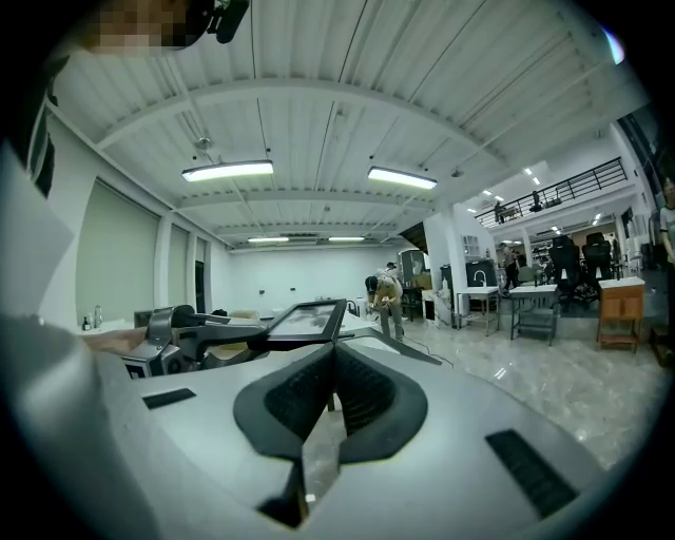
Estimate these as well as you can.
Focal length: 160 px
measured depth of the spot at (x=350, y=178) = 8.1 feet
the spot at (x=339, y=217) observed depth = 13.4 feet
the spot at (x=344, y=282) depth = 15.9 feet
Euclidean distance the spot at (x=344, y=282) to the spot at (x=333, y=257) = 2.7 feet
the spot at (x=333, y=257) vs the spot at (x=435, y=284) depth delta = 3.9 feet
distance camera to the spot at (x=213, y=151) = 4.1 feet
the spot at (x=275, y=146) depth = 5.4 feet
